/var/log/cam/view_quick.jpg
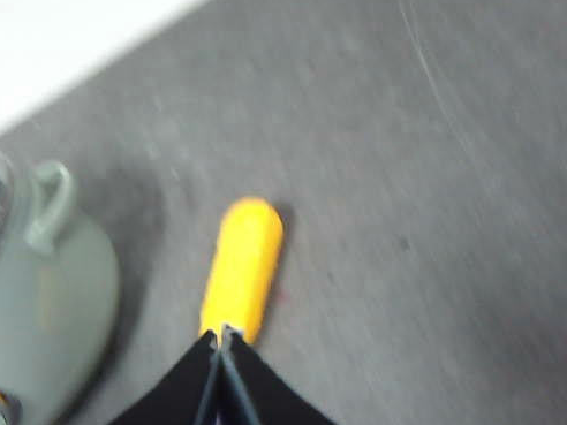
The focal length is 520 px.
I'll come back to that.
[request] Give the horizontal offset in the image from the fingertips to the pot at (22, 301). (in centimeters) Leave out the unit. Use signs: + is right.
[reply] -13.2
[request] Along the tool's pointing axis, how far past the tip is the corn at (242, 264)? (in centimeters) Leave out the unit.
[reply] 22.1
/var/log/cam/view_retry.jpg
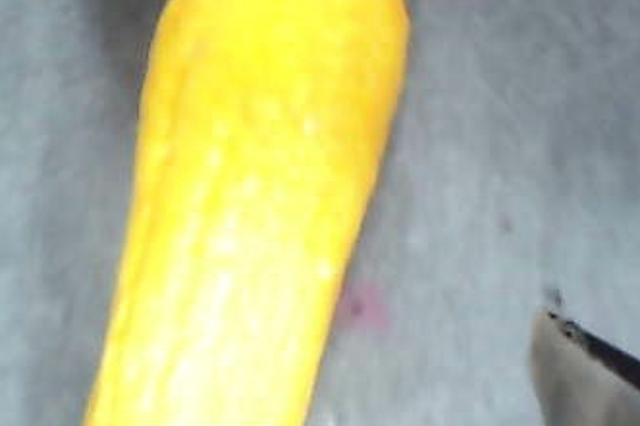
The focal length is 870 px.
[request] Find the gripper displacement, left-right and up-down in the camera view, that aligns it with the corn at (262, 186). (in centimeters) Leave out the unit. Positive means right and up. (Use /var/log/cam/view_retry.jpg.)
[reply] [+0.0, +2.0]
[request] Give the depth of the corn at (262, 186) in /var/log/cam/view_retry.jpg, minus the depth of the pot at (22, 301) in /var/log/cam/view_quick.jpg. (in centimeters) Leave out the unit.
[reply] -20.3
